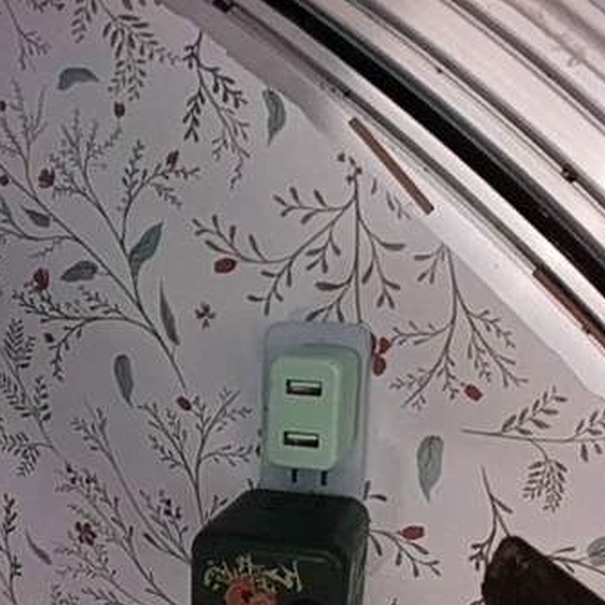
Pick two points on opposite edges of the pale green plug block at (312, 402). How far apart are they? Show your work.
Actual span ~ 4.2 cm
Endpoints: (307, 467), (317, 346)
Span in pixels = sqrt((317 - 307)**2 + (467 - 346)**2) = 121 px
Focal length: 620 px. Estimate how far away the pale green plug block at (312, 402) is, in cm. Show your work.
Distance = focal length * actual span / span in pixels = 620 * 4.2 / 121 = 21.5 cm
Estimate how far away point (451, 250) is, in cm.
25.6
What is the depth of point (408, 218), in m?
0.26
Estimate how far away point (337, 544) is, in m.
0.19
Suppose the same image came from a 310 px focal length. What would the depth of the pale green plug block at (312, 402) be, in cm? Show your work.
Distance = focal length * actual span / span in pixels = 310 * 4.2 / 121 = 10.8 cm
